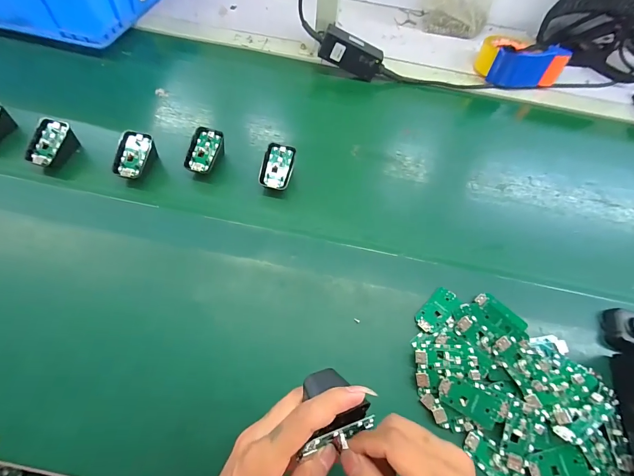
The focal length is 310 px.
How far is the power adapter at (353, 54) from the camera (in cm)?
58.2
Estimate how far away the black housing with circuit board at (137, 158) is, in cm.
45.3
